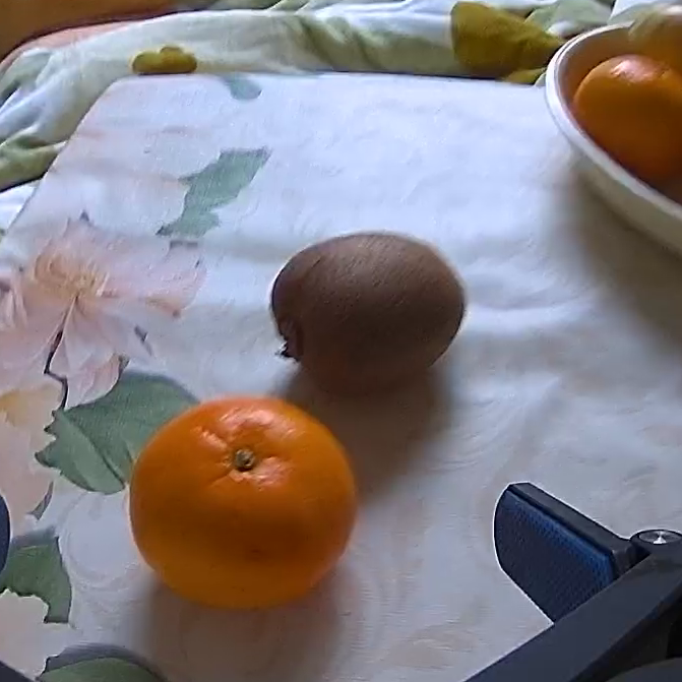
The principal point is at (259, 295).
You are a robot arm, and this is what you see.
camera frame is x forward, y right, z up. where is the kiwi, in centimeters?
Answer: (22.2, 3.5, 0.3)
